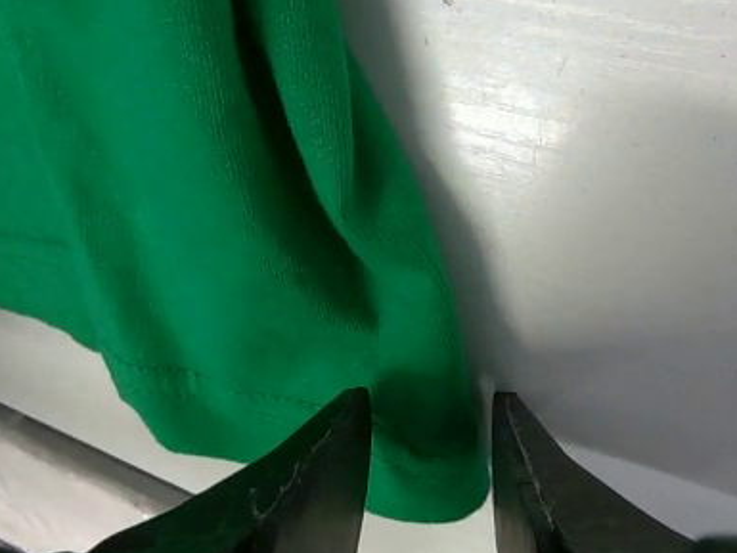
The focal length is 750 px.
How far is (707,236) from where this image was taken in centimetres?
10.5

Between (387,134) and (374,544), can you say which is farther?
(374,544)

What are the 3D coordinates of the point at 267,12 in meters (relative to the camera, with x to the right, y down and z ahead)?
(-0.015, -0.040, 0.119)

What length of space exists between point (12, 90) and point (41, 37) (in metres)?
0.029

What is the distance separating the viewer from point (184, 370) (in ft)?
0.587

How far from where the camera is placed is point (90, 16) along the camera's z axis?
139mm

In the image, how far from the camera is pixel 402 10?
0.115 meters

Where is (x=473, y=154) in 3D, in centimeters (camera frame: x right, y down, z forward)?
(1.7, -2.0, 12.1)

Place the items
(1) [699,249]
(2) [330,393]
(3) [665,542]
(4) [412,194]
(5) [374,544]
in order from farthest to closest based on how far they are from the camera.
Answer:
(5) [374,544]
(2) [330,393]
(4) [412,194]
(1) [699,249]
(3) [665,542]

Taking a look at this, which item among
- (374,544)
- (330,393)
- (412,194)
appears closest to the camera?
(412,194)

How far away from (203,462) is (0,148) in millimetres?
100

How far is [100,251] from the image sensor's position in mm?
171

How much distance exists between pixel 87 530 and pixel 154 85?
21.5cm

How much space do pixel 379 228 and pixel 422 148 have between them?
1.5 cm

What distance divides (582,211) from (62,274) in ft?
0.470

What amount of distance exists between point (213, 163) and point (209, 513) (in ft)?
0.226

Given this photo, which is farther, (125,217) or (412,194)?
(125,217)

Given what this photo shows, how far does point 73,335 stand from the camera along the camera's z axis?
8.65 inches

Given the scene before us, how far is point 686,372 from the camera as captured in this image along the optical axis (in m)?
0.119

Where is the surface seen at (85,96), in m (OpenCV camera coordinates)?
(-0.054, -0.035, 0.154)

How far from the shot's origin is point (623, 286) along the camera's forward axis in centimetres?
11.7

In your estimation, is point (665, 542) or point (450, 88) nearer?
point (665, 542)

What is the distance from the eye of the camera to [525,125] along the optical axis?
113 millimetres
